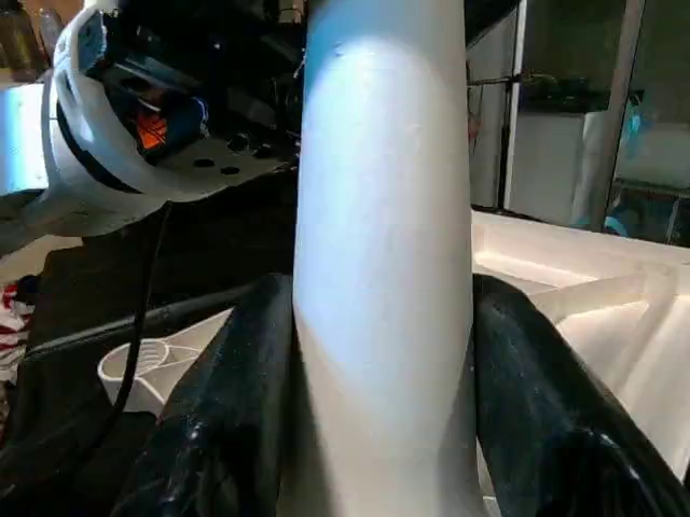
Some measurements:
Q1. Determine whether pixel 424,368 is positioned at a distance of less than 20 centimetres from the camera. Yes or no?
A1. Yes

Q2. What distance separates the tube near 383,269 from pixel 443,251 in cm?
A2. 1.4 centimetres

Q3. How far away from the viewer does pixel 451,284 sit in cm?
A3. 8.8 centimetres

